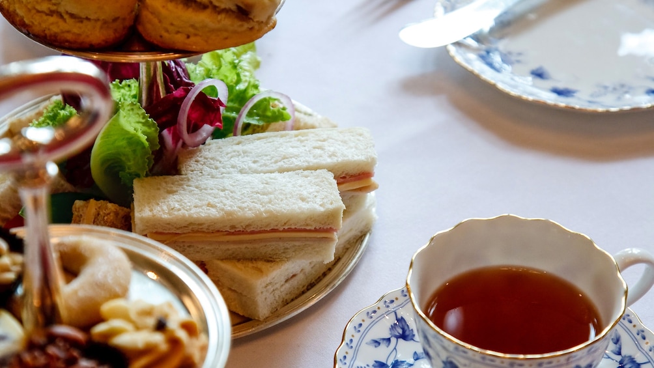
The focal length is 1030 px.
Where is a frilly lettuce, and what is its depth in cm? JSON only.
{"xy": [124, 152], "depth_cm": 50.0}
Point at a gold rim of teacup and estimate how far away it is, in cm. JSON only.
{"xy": [513, 355], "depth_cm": 39.3}
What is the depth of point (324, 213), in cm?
50.0
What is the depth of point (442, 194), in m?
0.570
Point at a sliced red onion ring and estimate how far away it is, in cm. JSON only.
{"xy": [185, 107], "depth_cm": 52.7}
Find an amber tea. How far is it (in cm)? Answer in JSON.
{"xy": [513, 311], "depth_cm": 44.1}
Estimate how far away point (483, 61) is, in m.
0.646
